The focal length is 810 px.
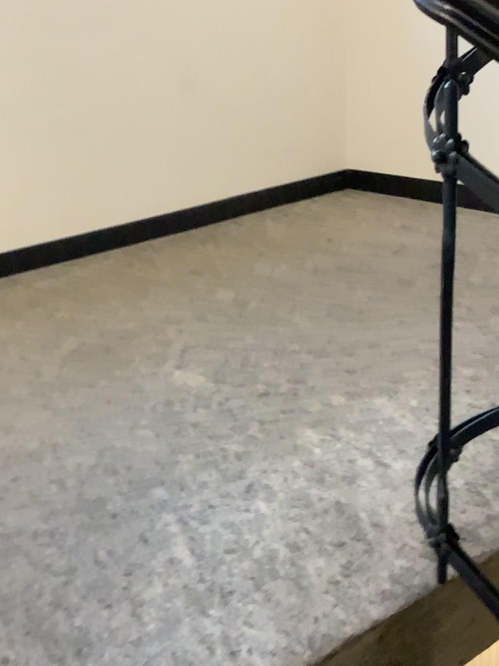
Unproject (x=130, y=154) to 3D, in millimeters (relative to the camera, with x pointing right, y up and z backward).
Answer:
(-472, 700, -3233)

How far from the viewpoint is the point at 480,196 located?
975 mm

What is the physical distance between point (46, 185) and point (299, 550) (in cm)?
210

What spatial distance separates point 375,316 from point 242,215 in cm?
136

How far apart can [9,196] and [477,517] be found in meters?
2.14

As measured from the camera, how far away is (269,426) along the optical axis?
180 cm

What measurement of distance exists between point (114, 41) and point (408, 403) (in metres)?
1.95

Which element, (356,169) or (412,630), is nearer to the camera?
(412,630)

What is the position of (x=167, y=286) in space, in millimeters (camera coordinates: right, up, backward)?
(-280, 157, -2773)

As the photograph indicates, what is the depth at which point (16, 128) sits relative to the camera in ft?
9.62

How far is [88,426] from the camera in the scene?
1.86 meters

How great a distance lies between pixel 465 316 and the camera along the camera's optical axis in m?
2.20

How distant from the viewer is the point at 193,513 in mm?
1502

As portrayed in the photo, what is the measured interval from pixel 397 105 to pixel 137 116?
112cm

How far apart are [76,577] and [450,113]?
93 centimetres

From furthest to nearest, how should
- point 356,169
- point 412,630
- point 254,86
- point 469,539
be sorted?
point 356,169
point 254,86
point 469,539
point 412,630

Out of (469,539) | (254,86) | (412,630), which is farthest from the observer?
(254,86)

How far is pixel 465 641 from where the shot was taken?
53.8 inches

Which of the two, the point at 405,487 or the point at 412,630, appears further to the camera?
the point at 405,487

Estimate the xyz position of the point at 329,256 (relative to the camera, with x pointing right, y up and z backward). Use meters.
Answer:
(0.29, 0.27, -2.94)

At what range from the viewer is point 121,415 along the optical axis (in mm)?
1903

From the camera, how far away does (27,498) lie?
1.59 m
